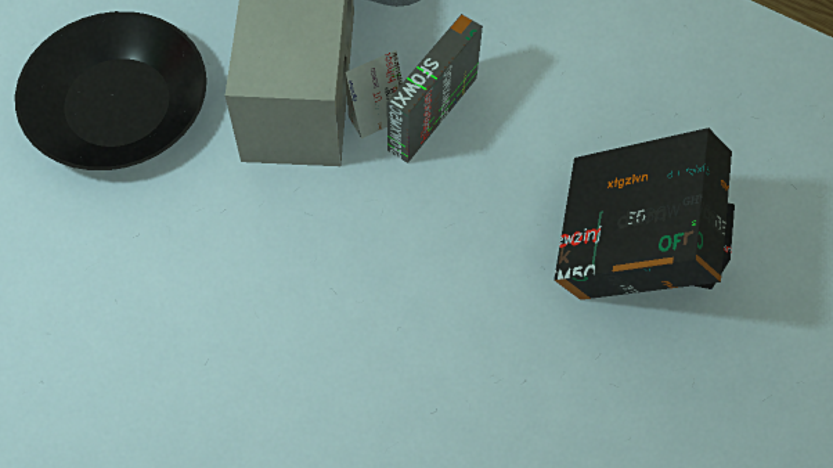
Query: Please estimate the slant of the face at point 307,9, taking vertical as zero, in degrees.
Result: 90°
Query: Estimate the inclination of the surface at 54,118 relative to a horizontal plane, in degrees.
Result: 30°
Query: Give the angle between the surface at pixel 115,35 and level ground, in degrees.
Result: 38°
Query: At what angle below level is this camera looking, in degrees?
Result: 65°
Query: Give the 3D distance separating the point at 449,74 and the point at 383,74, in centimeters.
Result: 5.1 cm
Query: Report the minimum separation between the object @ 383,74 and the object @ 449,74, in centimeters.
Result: 0.4 cm
